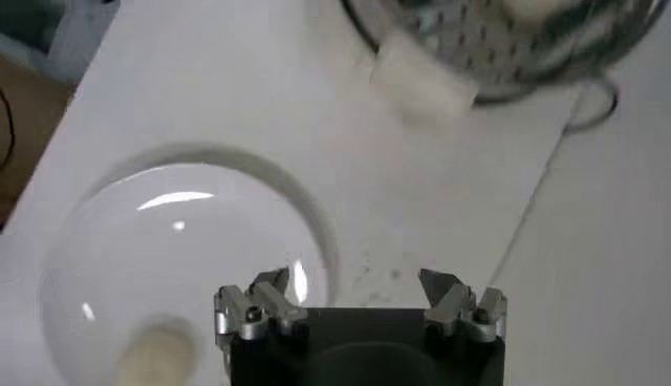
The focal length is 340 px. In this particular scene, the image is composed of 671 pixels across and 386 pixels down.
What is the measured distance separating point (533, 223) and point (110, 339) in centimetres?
58.1

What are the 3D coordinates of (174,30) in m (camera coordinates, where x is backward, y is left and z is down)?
(-0.400, 0.194, -0.192)

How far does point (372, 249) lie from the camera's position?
476 millimetres

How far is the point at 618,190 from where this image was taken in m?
0.41

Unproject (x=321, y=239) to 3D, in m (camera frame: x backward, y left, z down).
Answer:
(-0.459, 0.024, 0.060)

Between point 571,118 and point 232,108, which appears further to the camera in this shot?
point 571,118

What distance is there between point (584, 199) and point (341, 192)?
31.6 centimetres

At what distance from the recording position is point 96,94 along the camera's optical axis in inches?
15.30

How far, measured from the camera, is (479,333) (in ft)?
0.47

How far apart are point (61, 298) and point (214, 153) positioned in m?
0.23

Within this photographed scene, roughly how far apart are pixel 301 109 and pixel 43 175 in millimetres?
304

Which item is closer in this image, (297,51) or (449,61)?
(449,61)

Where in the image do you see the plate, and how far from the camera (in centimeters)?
(210, 226), 42.0 centimeters

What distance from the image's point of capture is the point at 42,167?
384mm

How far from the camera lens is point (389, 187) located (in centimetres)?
47.2

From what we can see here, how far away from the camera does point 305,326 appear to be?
0.15 m

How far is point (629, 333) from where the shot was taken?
0.33 metres

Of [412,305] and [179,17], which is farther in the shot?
[412,305]
